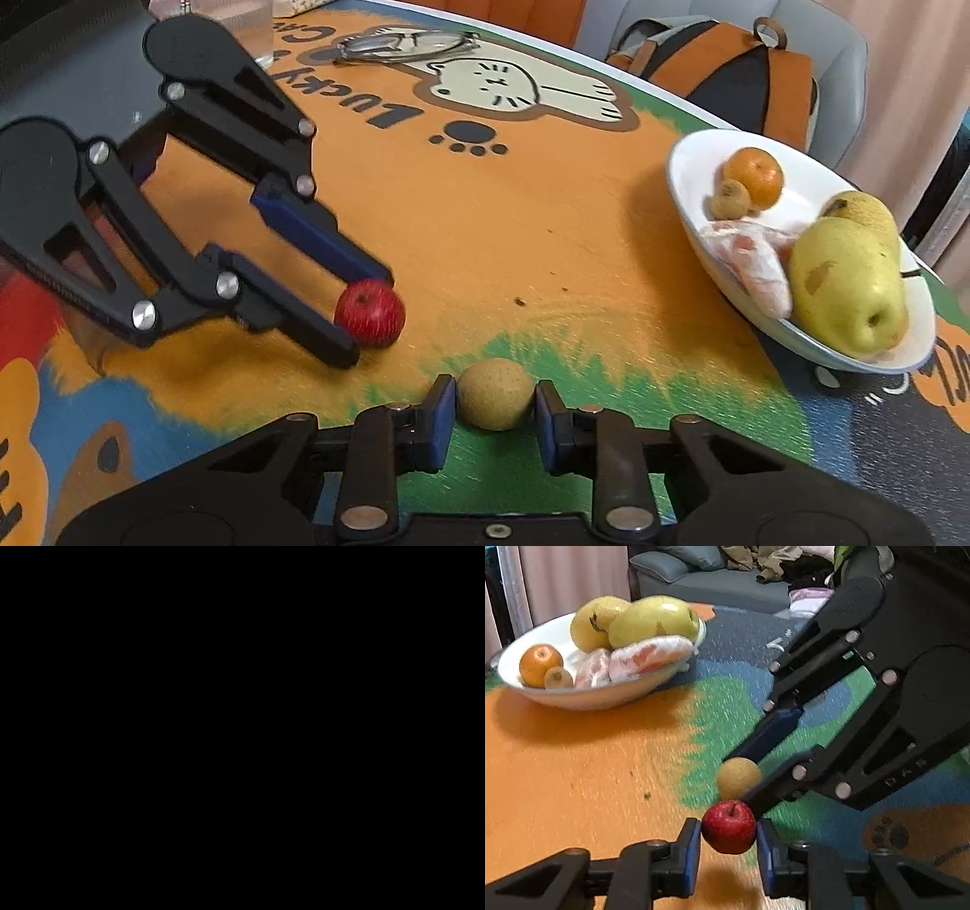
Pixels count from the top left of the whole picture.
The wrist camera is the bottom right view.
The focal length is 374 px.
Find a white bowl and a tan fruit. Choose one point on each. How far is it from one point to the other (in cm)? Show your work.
White bowl: at (509, 660), depth ≈ 31.0 cm
Tan fruit: at (739, 778), depth ≈ 20.2 cm
Difference in the image plane ≈ 24.0 cm
Depth difference = 31.0 − 20.2 = 10.8 cm
Total distance = √(difference in the image plane² + depth difference²) = √(24.0² + 10.8²) = 26.3 cm
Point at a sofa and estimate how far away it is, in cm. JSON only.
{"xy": [713, 570], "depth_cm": 195.0}
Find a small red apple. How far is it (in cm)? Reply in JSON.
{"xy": [729, 827], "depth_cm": 15.0}
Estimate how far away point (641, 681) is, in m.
0.273
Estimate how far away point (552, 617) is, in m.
1.568
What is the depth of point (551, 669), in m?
0.296
